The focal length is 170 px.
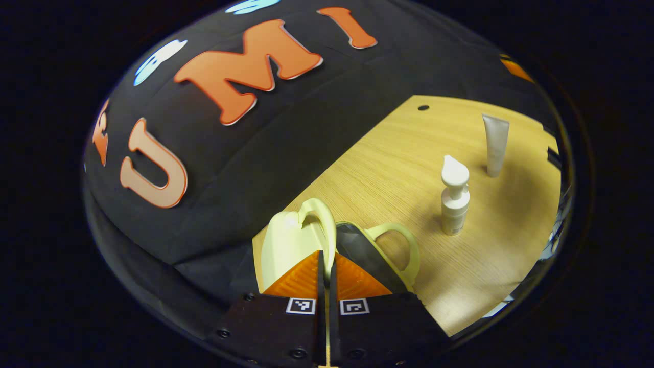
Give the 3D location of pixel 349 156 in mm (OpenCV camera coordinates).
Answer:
(96, -151, 673)

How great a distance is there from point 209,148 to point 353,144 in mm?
577

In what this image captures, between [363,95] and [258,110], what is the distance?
1.364 feet

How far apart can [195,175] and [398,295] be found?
1.983ft

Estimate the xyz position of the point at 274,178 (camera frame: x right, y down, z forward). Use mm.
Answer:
(-195, -39, 593)

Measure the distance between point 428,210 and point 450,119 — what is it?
0.474 m

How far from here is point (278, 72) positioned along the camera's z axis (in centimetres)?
36.4

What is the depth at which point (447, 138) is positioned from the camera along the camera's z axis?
0.431 metres

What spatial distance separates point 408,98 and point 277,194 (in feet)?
2.891

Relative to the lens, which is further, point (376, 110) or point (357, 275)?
point (376, 110)

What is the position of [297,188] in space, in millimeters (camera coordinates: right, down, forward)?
(-120, 6, 676)

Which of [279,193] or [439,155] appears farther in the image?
[279,193]

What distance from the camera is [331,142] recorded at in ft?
2.082

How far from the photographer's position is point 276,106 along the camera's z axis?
0.445 m

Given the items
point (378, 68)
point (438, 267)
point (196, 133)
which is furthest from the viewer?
point (378, 68)

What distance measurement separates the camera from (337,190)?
0.586 metres

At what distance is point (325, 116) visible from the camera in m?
0.549

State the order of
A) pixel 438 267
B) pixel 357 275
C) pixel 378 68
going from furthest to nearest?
pixel 378 68
pixel 438 267
pixel 357 275

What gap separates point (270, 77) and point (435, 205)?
1.984ft

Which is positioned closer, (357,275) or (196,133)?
(357,275)

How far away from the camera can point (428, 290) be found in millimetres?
215

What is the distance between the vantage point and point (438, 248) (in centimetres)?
26.6

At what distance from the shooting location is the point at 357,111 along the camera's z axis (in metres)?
0.599
